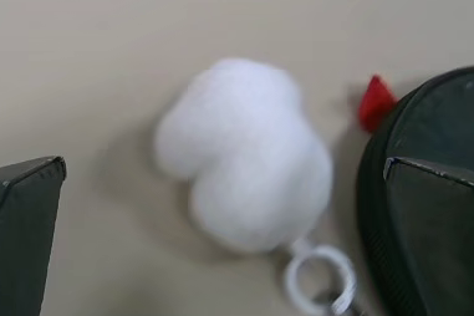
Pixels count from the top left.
Is the white fluffy pom-pom seen at <248, 153> more than 23 millimetres in width? Return a boolean.
=> true
